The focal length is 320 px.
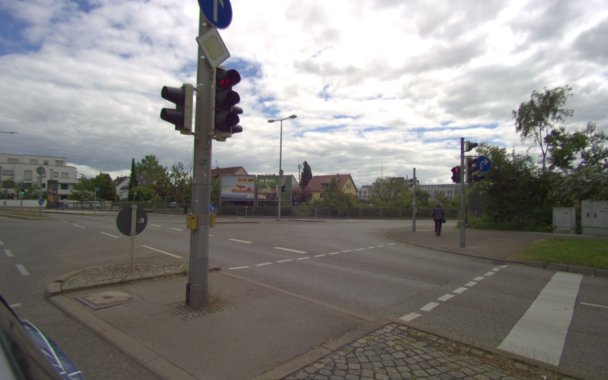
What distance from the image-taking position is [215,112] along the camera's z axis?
4.20 m

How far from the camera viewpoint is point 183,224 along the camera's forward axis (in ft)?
61.8

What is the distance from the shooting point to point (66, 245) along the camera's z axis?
9093 mm

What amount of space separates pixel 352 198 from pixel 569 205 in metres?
24.0

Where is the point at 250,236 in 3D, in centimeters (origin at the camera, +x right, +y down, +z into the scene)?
(-196, 182, 1259)

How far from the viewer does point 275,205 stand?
34.5 m

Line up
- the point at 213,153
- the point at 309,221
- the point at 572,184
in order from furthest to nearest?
the point at 309,221, the point at 572,184, the point at 213,153

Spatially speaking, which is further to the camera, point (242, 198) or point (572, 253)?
point (242, 198)

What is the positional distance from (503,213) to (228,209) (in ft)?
83.6

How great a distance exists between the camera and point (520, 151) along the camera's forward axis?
15630 mm

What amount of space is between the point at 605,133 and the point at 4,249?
74.8 ft

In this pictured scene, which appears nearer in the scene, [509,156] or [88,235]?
[88,235]

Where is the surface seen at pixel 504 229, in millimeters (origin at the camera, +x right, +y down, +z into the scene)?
(9048, 1719, 13899)

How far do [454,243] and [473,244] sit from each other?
0.61m

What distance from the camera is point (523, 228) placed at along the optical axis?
46.3 ft

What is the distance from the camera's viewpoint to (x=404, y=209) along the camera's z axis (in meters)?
36.8

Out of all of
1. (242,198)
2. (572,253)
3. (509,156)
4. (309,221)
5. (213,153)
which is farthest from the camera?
(242,198)

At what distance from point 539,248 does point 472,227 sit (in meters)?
6.75

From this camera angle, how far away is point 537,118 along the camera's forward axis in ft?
49.8

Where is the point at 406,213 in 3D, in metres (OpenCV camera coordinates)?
(12.33, 2.79, 36.46)

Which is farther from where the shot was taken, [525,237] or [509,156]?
[509,156]

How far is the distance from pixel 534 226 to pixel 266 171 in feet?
89.9

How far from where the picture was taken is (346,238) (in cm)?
1266
